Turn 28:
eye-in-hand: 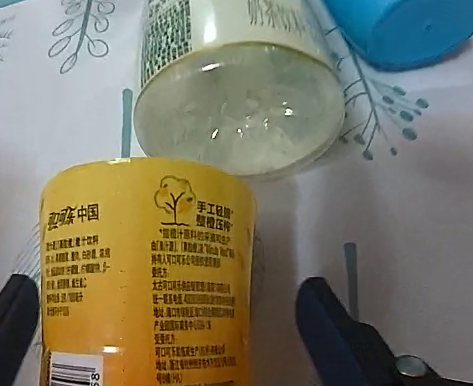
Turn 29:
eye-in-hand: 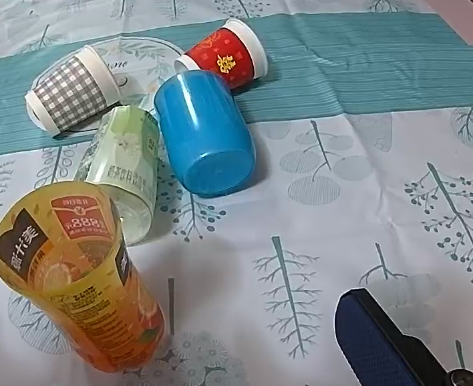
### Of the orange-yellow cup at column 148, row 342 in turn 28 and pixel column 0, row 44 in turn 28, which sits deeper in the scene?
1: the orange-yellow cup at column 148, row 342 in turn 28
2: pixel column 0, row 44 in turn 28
2

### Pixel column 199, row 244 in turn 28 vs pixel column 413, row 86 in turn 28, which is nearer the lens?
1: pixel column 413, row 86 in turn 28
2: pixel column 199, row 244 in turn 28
2

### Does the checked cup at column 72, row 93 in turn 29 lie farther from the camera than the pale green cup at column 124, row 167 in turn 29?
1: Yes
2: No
1

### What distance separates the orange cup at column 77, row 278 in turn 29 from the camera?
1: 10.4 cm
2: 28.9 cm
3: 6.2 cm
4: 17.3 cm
4

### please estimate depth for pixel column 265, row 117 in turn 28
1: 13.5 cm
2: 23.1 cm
1

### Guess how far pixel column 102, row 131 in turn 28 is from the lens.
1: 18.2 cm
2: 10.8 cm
1

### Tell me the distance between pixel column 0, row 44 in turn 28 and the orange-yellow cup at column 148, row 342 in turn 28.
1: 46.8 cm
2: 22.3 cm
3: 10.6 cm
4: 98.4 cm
2

